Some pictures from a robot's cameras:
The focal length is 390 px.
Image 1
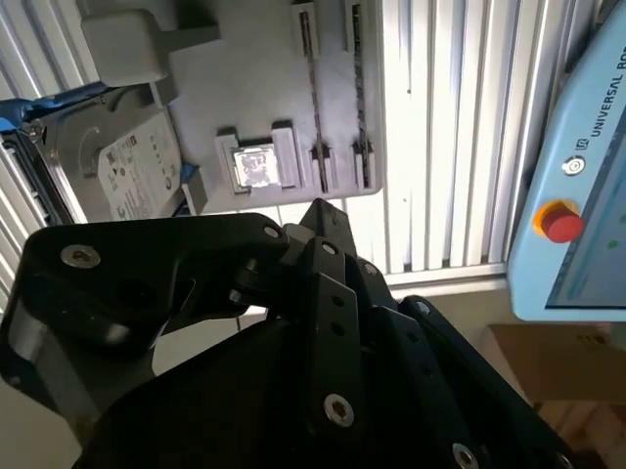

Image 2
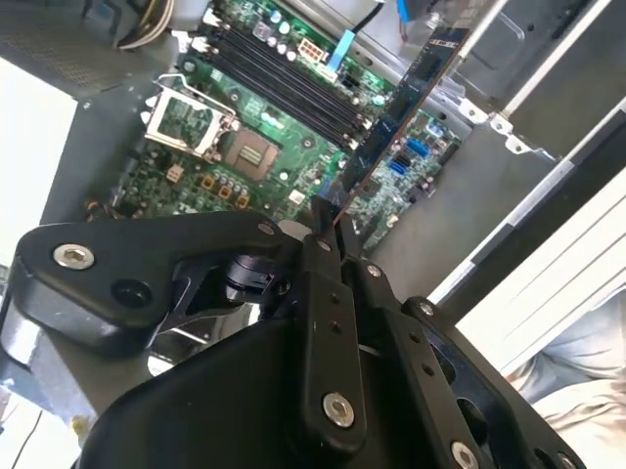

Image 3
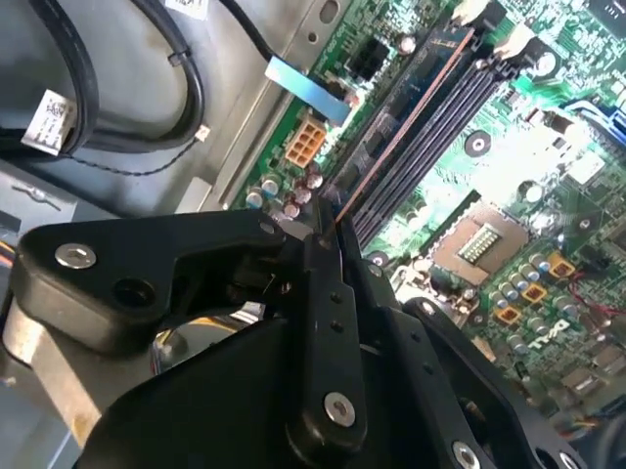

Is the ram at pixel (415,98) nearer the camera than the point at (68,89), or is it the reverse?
The ram at pixel (415,98)
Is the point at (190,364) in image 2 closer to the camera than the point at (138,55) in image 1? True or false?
True
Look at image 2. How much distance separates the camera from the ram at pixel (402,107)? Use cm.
14.2cm
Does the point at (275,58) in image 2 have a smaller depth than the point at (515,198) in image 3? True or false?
False
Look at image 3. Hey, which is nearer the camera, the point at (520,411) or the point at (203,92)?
The point at (520,411)
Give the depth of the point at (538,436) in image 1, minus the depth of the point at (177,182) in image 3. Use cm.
-11.8cm
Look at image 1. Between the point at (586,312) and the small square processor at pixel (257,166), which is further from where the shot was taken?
The point at (586,312)
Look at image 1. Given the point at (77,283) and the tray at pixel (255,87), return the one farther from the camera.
The tray at pixel (255,87)
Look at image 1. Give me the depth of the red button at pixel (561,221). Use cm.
31.7cm
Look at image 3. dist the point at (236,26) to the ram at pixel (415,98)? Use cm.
8.3cm
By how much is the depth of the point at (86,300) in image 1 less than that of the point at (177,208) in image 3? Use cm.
13.8cm
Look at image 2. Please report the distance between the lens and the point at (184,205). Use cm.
38.4cm
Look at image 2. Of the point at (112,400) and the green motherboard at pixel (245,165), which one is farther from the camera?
The green motherboard at pixel (245,165)
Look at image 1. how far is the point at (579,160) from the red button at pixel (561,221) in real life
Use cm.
5.0cm
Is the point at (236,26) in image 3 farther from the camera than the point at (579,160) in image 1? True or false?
False
